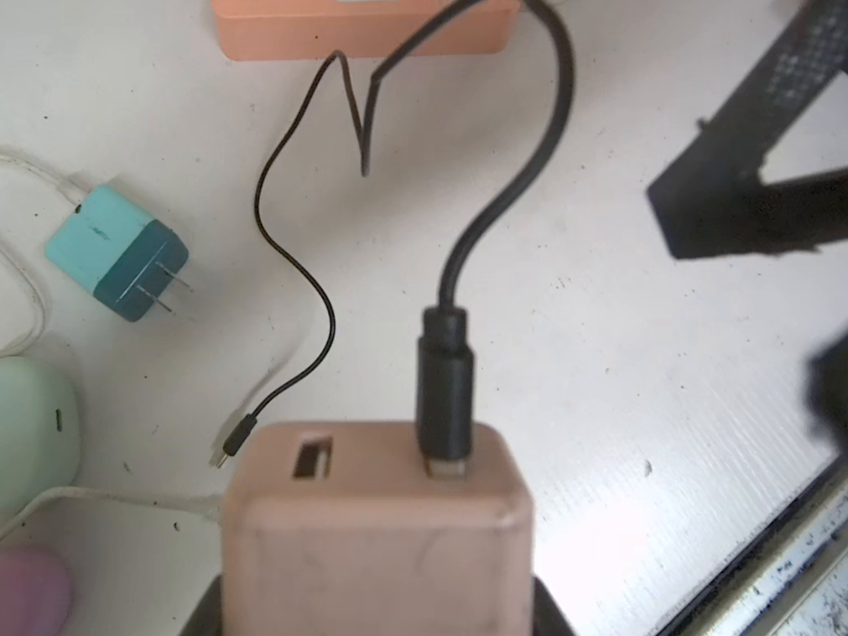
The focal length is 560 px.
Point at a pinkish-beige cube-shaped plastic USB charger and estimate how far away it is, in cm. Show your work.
Pixel: (377, 559)
Opposite edges: (222, 591), (532, 588)
Size in the image = sqrt((532 - 222)**2 + (591 - 588)**2) = 310 px
Physical size ~ 3.9 cm
Distance = focal length * physical size / size in the image = 560 * 3.9 / 310 = 7.0 cm
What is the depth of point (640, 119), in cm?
30.5
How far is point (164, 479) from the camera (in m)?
0.242
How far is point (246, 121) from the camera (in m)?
0.289
